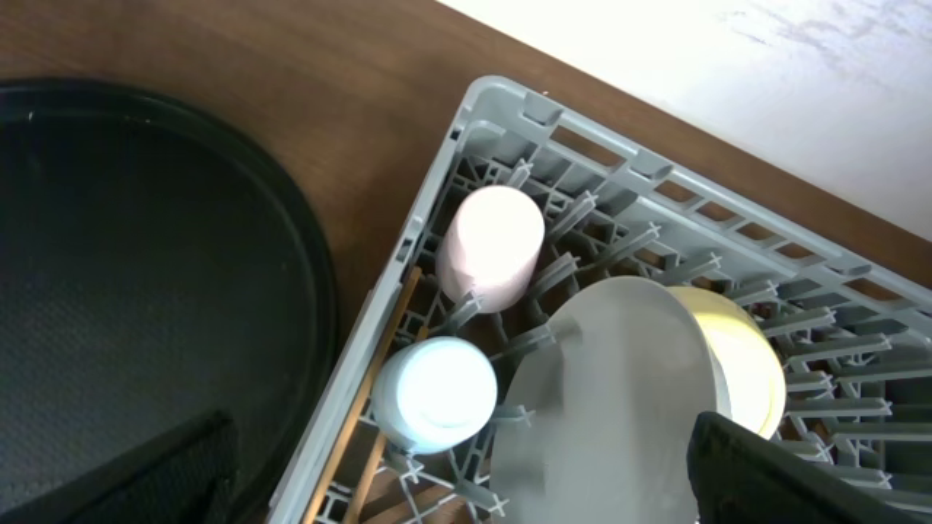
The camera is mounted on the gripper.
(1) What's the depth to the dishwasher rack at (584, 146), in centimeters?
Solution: 39.9 cm
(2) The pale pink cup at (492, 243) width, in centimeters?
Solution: 6.2 cm
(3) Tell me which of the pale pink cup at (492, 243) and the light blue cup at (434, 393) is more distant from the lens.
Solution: The pale pink cup
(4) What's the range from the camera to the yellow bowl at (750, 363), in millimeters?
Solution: 270 mm
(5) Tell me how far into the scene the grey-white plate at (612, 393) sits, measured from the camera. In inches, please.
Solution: 10.9 in
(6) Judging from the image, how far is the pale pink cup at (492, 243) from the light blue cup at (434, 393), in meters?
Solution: 0.099 m
